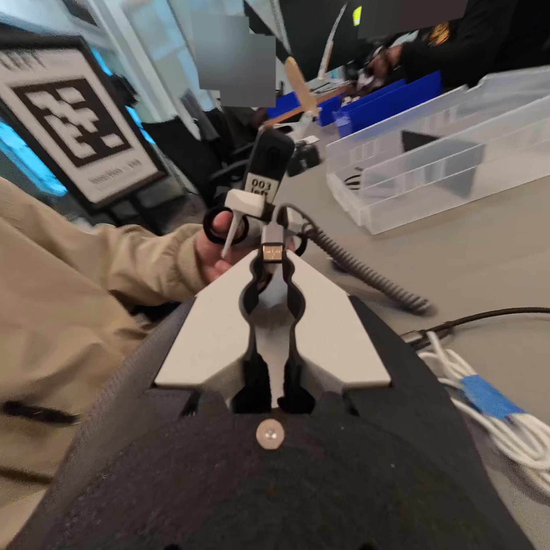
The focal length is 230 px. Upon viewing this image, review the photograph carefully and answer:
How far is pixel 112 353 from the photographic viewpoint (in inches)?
10.98

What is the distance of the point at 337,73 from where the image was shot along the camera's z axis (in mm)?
3760

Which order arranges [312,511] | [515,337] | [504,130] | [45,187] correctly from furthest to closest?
[45,187]
[504,130]
[515,337]
[312,511]

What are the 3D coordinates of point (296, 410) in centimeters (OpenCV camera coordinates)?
(1.8, 11.4, 19.4)

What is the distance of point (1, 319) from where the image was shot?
0.226 m

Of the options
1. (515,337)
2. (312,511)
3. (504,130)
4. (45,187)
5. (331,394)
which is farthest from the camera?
(45,187)

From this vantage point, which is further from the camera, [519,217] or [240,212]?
[519,217]

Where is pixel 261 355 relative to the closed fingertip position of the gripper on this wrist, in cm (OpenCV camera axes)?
(-1.4, 10.3, 10.2)

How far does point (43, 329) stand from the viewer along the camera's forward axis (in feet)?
0.821

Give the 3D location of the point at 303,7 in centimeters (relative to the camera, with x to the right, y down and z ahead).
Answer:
(32.9, -311.1, 268.8)

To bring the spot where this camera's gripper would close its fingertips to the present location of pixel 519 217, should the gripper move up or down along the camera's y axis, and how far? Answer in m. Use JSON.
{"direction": "up", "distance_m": 0.051}

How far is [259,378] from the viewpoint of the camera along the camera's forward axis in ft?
0.736

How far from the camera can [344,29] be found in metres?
2.774

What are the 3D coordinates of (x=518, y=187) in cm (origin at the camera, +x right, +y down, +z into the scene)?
(32.0, -11.4, 30.2)

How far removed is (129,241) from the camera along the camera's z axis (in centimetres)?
36.8

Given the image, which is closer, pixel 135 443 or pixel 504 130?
pixel 135 443

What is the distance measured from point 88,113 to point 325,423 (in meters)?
0.742

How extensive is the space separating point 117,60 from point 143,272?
217.41 inches

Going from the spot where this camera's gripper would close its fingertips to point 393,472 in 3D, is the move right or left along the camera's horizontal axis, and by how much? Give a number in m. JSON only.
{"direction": "right", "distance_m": 0.024}

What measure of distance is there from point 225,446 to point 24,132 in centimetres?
67.2

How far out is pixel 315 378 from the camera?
6.8cm

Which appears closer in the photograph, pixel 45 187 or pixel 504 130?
pixel 504 130

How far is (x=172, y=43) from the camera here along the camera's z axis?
3.959m

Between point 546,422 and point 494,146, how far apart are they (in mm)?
288

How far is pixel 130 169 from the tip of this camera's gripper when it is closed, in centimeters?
61.9

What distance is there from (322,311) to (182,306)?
0.177 feet

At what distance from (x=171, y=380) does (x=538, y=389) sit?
22.1 centimetres
